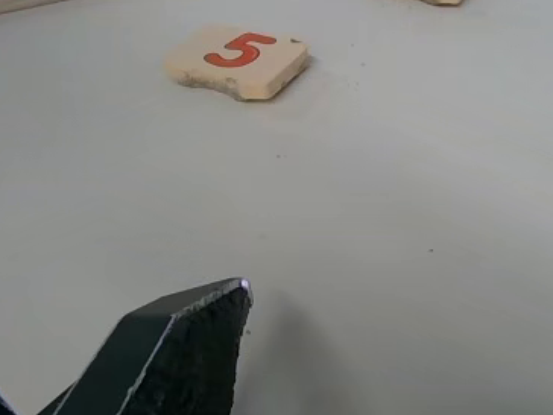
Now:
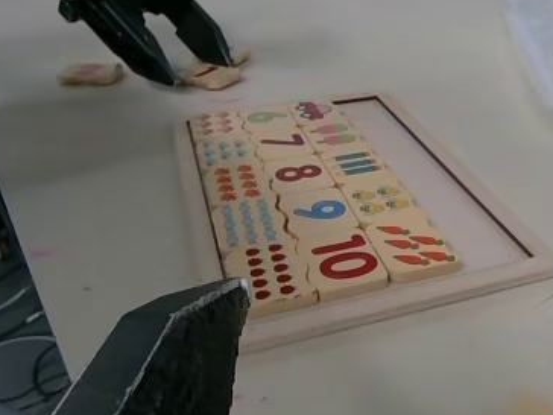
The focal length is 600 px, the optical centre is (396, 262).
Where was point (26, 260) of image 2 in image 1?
out of view
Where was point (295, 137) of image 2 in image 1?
out of view
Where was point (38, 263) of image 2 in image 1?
out of view
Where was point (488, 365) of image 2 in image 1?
[189, 15]
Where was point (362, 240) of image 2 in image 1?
out of view
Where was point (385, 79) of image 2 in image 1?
out of view
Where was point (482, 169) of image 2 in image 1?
out of view
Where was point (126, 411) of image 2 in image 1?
on the gripper
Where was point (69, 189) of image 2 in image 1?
out of view
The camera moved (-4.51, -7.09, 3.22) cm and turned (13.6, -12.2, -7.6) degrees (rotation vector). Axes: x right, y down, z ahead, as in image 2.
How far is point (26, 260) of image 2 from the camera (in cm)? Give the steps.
In image 1: out of view, so can't triangulate
Estimated depth ≈ 23.5 cm
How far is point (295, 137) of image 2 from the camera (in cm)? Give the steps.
In image 1: out of view, so can't triangulate
Estimated depth ≈ 31.4 cm
